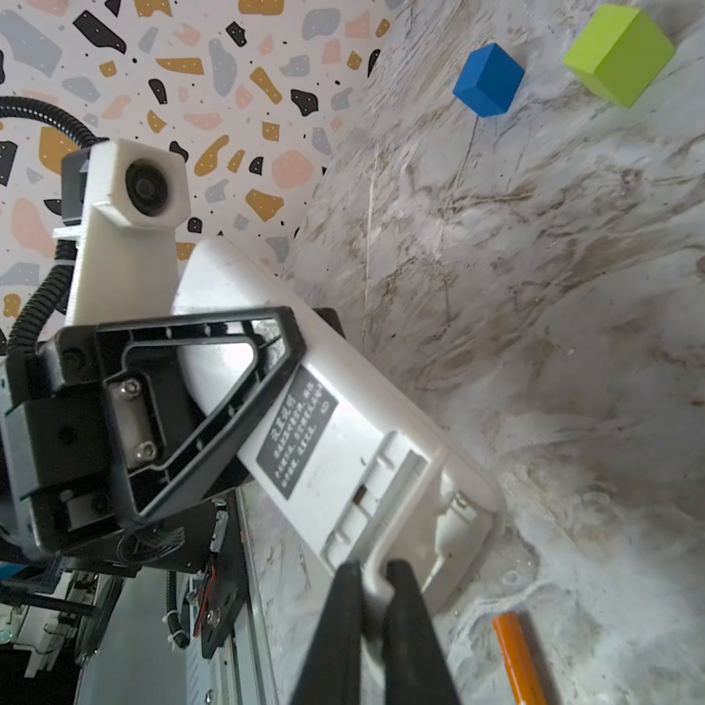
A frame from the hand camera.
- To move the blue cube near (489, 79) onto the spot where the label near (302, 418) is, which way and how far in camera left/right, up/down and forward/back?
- Left 9.8cm, down 17.5cm and back 17.2cm
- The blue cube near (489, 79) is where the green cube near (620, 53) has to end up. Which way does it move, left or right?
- Left
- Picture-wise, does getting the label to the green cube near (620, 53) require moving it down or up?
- Up
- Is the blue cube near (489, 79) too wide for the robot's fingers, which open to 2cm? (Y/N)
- Y
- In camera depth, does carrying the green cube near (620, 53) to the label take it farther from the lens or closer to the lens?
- Closer
